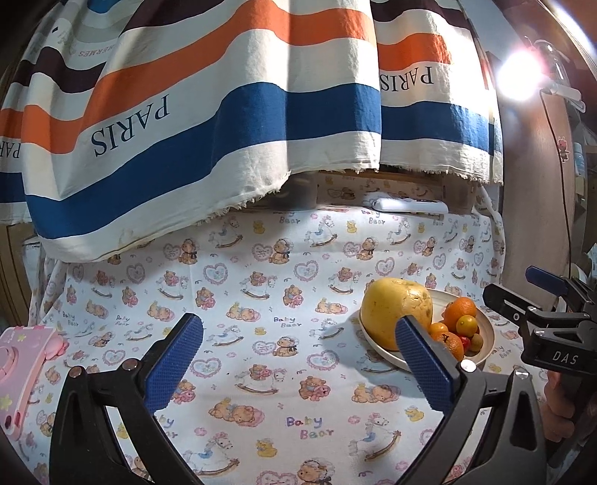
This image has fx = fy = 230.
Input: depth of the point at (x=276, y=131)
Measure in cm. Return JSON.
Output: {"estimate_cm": 20.4}
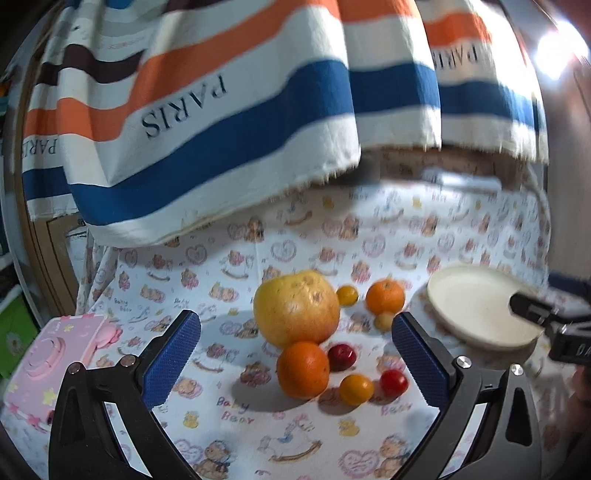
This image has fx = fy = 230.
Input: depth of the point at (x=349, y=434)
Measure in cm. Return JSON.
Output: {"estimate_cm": 12.5}
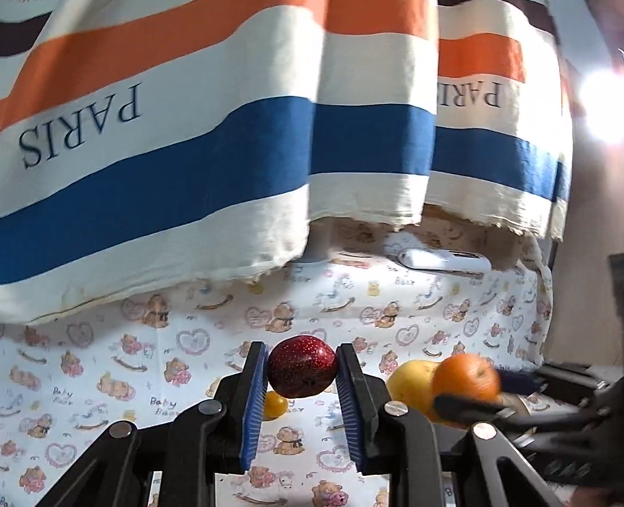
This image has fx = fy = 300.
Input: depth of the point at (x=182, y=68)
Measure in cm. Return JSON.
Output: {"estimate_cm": 19.0}
